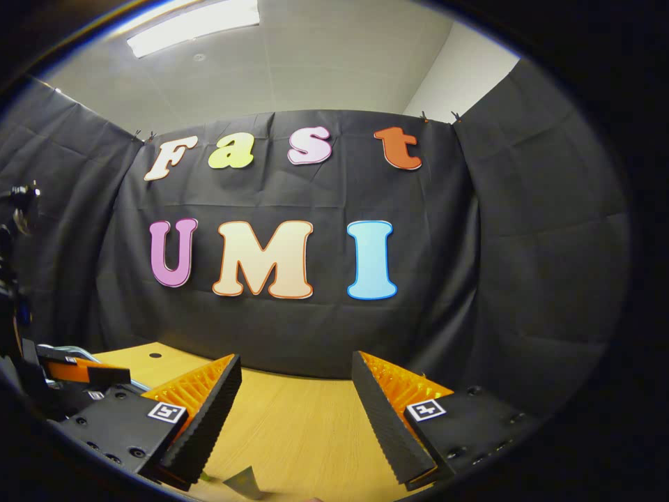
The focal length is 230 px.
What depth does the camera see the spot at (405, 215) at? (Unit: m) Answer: The camera sees the spot at (405, 215) at a depth of 0.782 meters.
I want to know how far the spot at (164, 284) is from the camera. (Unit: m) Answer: Looking through the camera, the spot at (164, 284) is about 0.695 meters away.
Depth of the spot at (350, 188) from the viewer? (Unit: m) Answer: The z-distance from the camera to the spot at (350, 188) is 0.810 meters.
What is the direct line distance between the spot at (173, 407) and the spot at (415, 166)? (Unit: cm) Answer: A straight line from the spot at (173, 407) to the spot at (415, 166) would be 99.3 centimeters long.
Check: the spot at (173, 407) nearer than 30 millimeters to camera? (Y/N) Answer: N
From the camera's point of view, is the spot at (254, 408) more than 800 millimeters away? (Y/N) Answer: N
